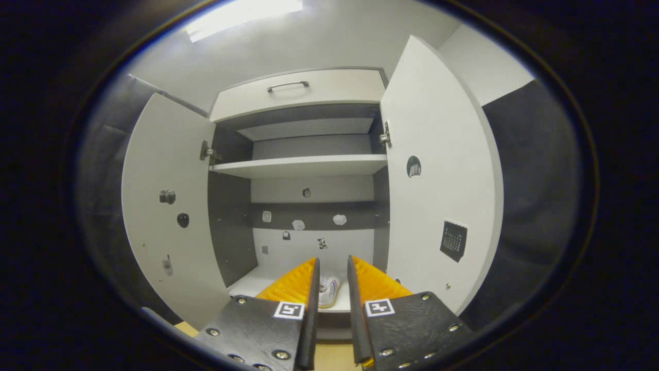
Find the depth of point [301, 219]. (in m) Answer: Approx. 0.591 m
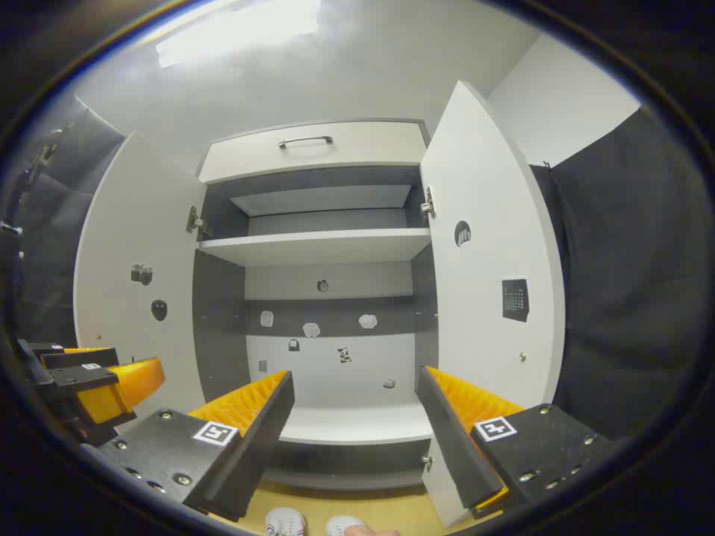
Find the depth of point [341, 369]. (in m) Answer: Approx. 0.675 m
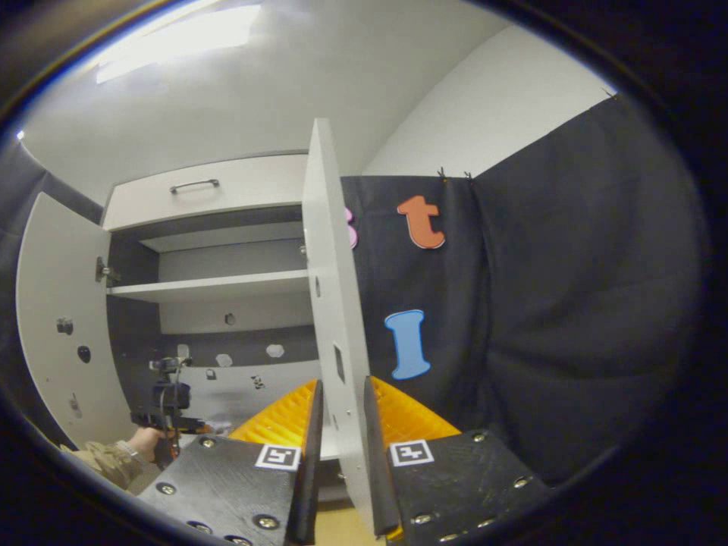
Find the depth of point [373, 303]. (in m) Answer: Approx. 0.837 m
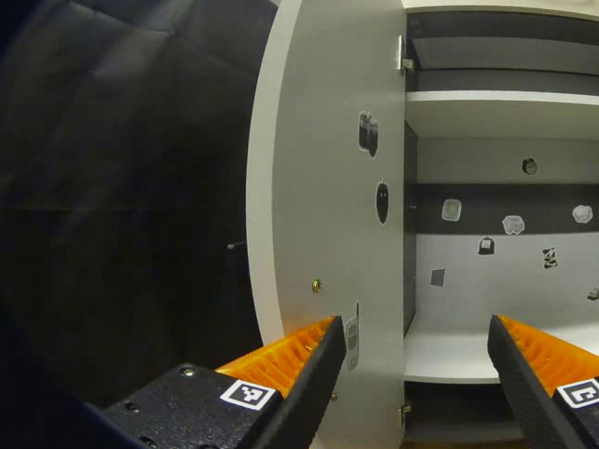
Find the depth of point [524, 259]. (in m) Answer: Approx. 0.451 m
